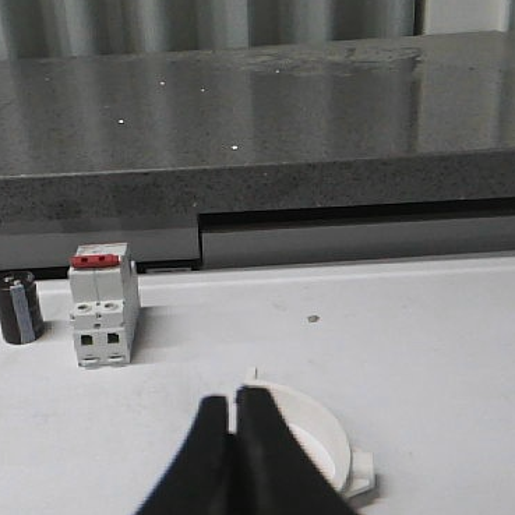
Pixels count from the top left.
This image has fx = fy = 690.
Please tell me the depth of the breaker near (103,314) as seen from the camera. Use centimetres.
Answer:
around 44.6 centimetres
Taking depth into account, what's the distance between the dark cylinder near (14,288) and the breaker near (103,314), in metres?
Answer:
around 0.073 metres
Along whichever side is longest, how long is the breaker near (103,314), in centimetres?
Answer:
around 8.0 centimetres
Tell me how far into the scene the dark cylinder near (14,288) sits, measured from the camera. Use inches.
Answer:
around 18.6 inches
